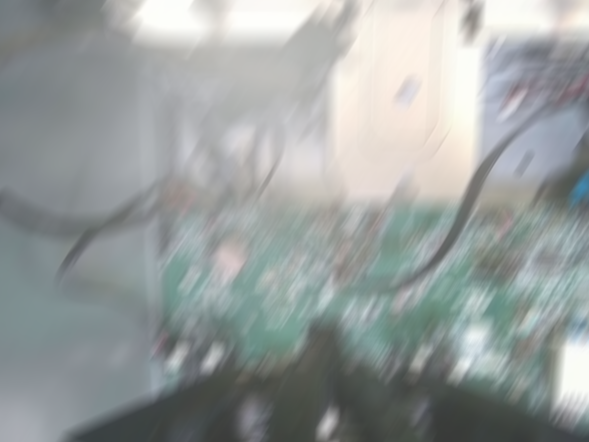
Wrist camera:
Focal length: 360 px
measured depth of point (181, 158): 220 millimetres.
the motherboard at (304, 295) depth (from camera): 213 millimetres.
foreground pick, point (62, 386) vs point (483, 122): Point (62, 386).
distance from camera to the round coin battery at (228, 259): 206 millimetres.
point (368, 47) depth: 116 millimetres.
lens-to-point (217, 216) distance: 180 millimetres.
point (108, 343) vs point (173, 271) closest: Point (108, 343).
